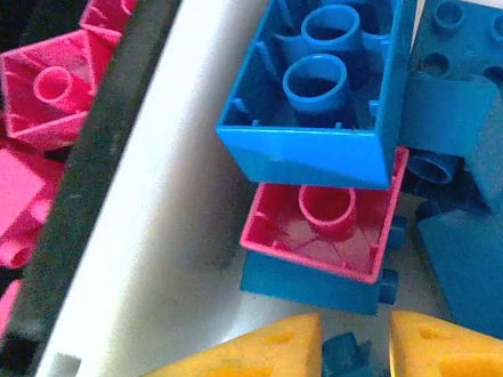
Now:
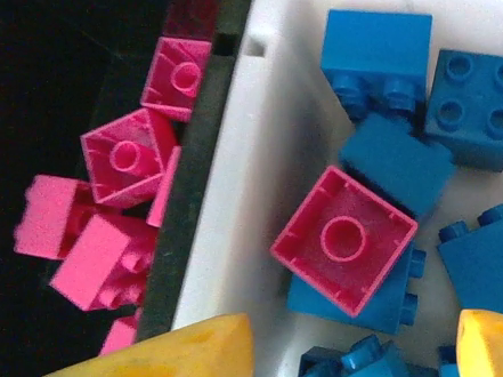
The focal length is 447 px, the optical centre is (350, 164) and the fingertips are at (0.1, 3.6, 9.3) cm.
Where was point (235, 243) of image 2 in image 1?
[167, 193]
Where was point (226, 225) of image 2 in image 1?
[158, 166]
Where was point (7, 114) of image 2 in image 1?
out of view
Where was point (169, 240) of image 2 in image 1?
[77, 179]
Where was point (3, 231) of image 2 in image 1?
out of view
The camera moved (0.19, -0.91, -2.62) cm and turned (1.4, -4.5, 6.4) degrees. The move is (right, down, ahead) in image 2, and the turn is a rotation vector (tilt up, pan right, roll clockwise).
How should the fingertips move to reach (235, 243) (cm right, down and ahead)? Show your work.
In image 1: (167, 193)
Lens distortion: small
Without the rotation = (167, 193) rotated by (-1.4, 4.5, -6.4) degrees = (211, 221)
Parallax in x = 211 - 235 = -24 px
Pixels from centre = 211 - 350 = -139 px
Depth = (focal length · move right - pixels from centre · move ahead) / parallax = (447 · 0.19 - (-139) · (-2.62)) / (-24) = (84.93 - 364.18) / (-24) = -279.25 / (-24) = 11.6 cm
Right of the camera = (x - centre x) · depth / focal length = (235 - 350) · 11.6 / 447 = -3.0 cm
Down from the camera = (y - centre y) · depth / focal length = (243 - 164) · 11.6 / 447 = 2.1 cm
Offset = (right, down, depth) - fingertips = (-3.0, 2.1, 11.6) - (0.1, 3.6, 9.3) = (-3.1, -1.5, 2.3) cm
Between the fingers? no
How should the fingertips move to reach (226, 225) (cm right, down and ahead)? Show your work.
In image 1: (158, 166)
Lens distortion: small
Without the rotation = (158, 166) rotated by (-1.4, 4.5, -6.4) degrees = (200, 196)
Parallax in y = 196 - 225 = -29 px
Pixels from centre = 196 - 164 = 32 px
Depth = (focal length · move down - pixels from centre · move ahead) / parallax = (447 · (-0.91) - 32 · (-2.62)) / (-29) = (-406.77 - (-83.84)) / (-29) = -322.93 / (-29) = 11.1 cm
Right of the camera = (x - centre x) · depth / focal length = (226 - 350) · 11.1 / 447 = -3.1 cm
Down from the camera = (y - centre y) · depth / focal length = (225 - 164) · 11.1 / 447 = 1.5 cm
Offset = (right, down, depth) - fingertips = (-3.1, 1.5, 11.1) - (0.1, 3.6, 9.3) = (-3.2, -2.1, 1.8) cm
Between the fingers? no
